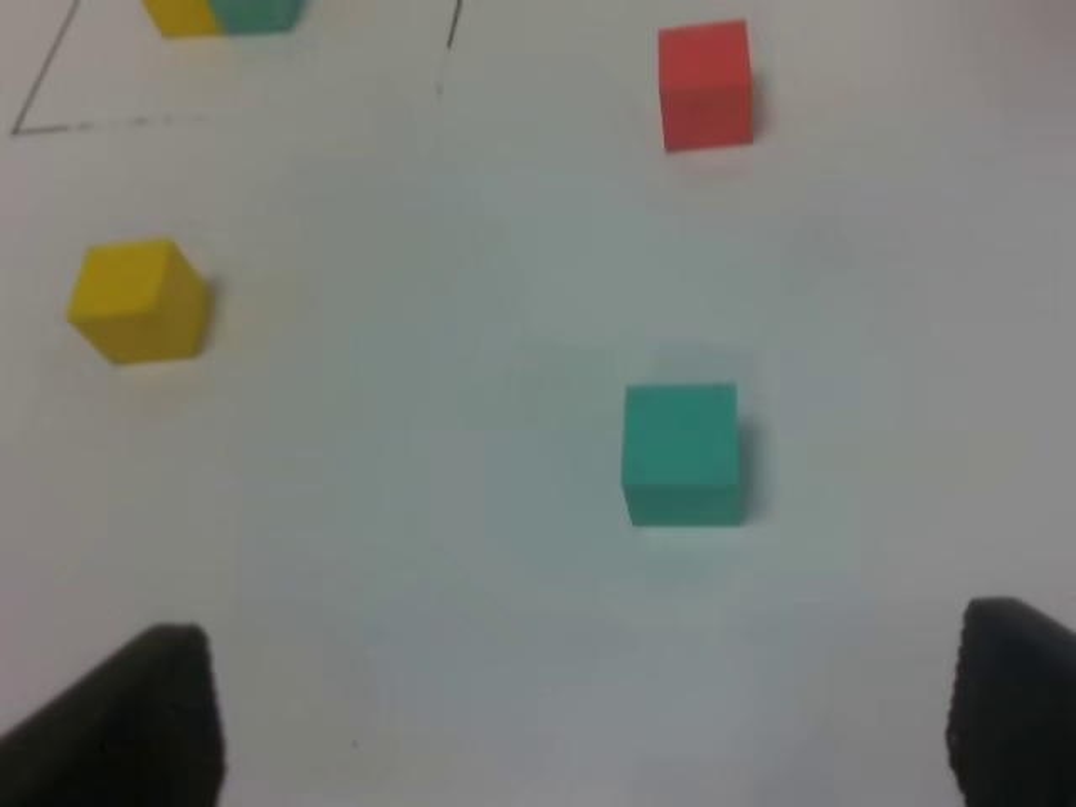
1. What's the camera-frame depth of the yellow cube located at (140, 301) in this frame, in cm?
43.9
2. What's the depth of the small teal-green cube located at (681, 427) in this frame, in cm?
36.2
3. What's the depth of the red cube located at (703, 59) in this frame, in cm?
45.3
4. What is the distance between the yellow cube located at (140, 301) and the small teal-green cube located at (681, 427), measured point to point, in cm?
24.1
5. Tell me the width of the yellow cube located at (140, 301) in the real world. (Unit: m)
0.062
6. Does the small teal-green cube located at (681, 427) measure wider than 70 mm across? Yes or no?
No
